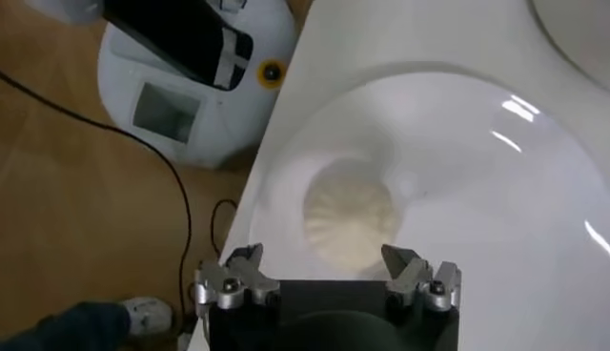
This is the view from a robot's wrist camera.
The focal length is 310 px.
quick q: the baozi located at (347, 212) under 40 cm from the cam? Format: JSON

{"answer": true}

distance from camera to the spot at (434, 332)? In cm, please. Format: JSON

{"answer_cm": 13.5}

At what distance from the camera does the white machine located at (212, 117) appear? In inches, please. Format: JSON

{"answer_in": 32.9}

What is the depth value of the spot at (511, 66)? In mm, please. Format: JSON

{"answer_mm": 306}

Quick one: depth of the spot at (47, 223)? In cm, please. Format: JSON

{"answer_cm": 106.7}

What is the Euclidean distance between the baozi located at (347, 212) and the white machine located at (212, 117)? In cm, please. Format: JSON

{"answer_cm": 68.5}

